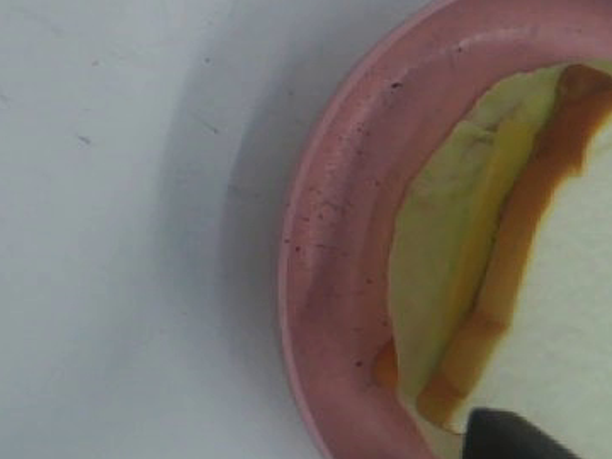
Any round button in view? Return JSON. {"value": false}
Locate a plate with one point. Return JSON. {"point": [351, 305]}
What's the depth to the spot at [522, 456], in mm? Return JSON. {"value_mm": 104}
